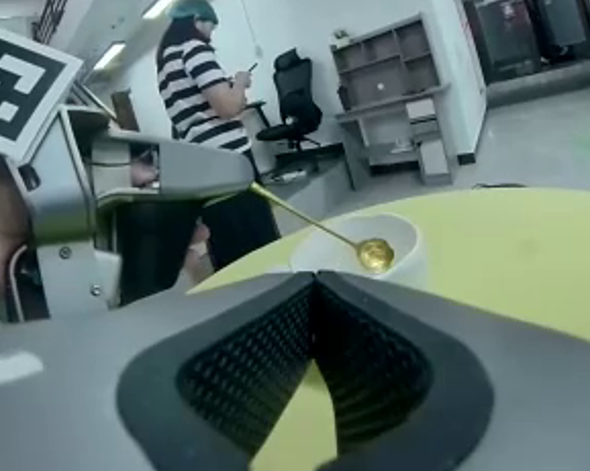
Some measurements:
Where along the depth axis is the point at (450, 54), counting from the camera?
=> 1.94 m
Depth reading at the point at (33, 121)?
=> 0.11 m
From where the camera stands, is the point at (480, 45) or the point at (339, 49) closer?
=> the point at (339, 49)
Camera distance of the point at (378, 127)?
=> 2.51 m
